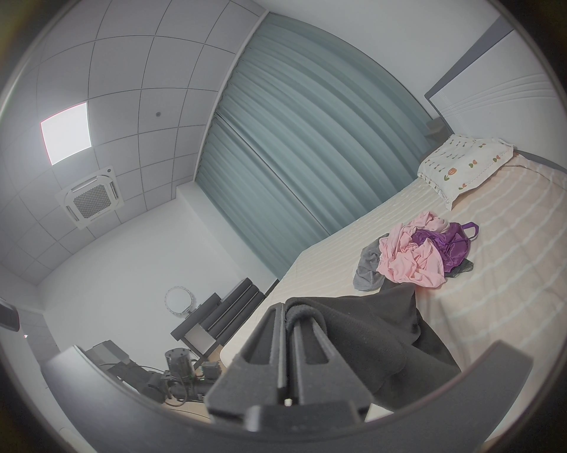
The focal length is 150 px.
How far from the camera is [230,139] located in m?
2.063

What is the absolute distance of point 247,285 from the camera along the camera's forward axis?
274.3cm

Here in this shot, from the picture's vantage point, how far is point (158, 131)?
59.61 inches

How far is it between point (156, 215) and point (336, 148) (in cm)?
344.6

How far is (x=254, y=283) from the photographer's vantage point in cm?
282.3

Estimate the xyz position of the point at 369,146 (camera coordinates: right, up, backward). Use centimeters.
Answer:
(84.7, 78.0, -126.6)

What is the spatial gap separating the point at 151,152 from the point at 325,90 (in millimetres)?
2440

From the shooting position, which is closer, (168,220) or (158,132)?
(158,132)

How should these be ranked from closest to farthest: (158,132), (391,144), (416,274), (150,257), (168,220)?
(416,274)
(391,144)
(158,132)
(150,257)
(168,220)

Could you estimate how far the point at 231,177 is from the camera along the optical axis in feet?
7.960

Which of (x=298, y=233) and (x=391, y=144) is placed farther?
(x=298, y=233)

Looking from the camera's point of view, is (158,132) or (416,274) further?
(158,132)

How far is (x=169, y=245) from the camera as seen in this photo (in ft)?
8.358

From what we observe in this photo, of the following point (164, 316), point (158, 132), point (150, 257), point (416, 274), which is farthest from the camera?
point (150, 257)

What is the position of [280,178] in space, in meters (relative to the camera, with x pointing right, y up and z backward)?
(-0.031, 0.637, -1.963)

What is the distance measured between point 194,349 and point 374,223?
117.79 inches

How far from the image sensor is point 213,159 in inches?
97.28

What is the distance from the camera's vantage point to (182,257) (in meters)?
2.597

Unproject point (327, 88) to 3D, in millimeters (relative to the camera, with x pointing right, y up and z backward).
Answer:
(439, 1376, -1171)

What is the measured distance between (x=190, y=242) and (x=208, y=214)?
0.676 metres

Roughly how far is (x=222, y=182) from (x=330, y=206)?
1951mm

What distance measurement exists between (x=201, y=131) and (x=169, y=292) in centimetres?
282.9

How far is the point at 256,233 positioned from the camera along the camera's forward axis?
9.090ft
